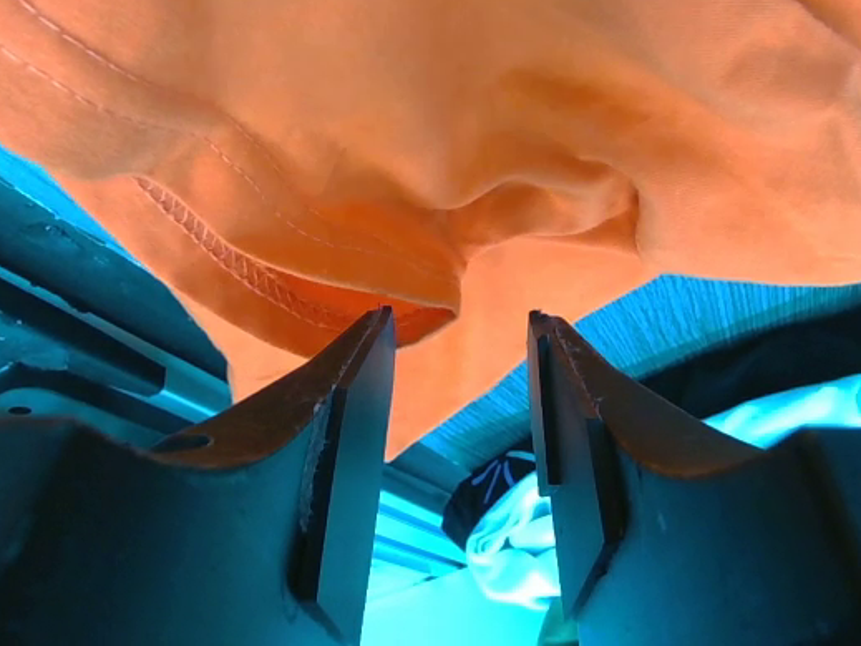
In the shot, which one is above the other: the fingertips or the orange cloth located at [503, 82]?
the orange cloth located at [503, 82]
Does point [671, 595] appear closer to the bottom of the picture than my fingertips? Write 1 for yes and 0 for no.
1
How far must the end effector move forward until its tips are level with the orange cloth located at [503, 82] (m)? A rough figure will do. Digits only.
0.03
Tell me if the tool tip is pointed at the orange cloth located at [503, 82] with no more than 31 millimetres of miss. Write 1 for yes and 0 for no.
0
